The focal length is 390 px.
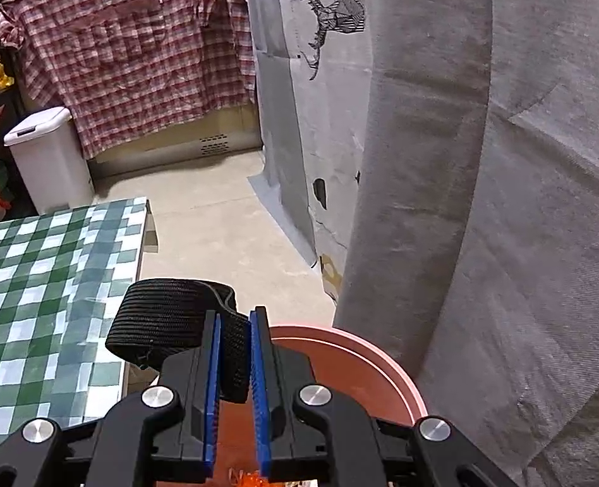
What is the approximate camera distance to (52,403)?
26.1 cm

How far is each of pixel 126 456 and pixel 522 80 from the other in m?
0.278

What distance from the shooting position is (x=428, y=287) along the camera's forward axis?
0.372 meters

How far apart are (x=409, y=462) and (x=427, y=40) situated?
0.298 m

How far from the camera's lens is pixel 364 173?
0.379 metres

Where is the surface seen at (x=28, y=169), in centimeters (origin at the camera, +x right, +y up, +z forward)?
(-81.4, 22.4, 95.1)

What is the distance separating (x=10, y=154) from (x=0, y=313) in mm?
981

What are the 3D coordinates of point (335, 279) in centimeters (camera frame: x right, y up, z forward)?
(7.0, -6.9, 75.4)

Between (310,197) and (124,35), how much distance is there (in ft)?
2.753

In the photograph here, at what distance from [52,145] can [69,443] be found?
3.789 ft

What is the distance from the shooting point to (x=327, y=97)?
0.543m

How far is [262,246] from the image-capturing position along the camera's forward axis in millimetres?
966

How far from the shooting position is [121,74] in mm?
1080

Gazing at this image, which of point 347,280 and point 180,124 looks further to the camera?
point 180,124

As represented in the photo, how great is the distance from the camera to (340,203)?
62.4cm

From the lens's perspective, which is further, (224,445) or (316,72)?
(316,72)

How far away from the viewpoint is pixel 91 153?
1128 mm

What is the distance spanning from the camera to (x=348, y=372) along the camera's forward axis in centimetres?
37.8

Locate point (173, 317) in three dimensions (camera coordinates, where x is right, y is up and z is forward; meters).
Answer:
(-0.041, -0.025, 0.122)

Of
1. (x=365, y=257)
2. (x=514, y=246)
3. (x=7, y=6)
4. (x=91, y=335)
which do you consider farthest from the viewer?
(x=7, y=6)

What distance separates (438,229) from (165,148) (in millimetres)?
1212

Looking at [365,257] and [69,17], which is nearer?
[365,257]

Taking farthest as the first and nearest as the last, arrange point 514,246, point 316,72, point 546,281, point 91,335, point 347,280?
point 316,72 → point 347,280 → point 91,335 → point 514,246 → point 546,281
